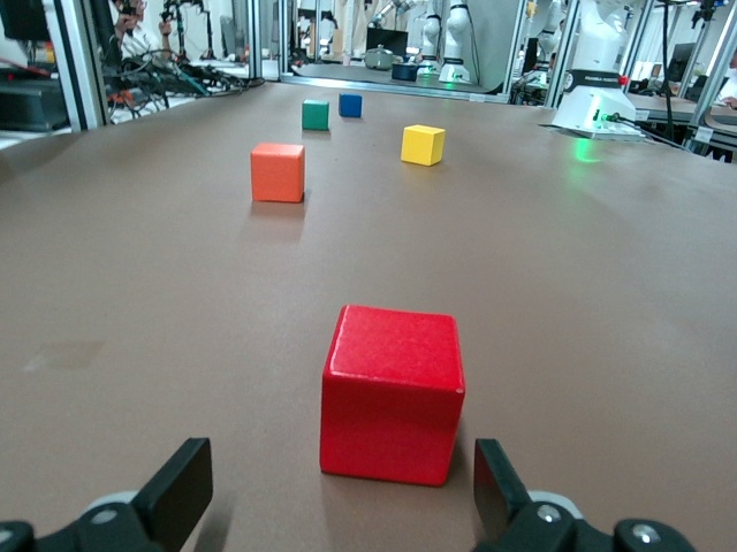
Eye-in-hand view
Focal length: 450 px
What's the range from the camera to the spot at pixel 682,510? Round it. Seen from the camera, the spot at pixel 682,510 lies at a depth of 17 cm.
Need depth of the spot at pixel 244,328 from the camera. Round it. Seen from the camera, the spot at pixel 244,328 lies at a depth of 26 cm.
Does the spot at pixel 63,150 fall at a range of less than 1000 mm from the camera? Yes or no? Yes
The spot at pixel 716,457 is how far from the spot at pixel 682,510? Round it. A straight line from the spot at pixel 682,510 to the spot at pixel 716,457 would be 4 cm long.
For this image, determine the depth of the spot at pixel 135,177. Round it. The camera is separated from the spot at pixel 135,177 by 49 cm.
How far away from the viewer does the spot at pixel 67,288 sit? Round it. From the viewpoint of this photo, the spot at pixel 67,288 is 28 cm away.
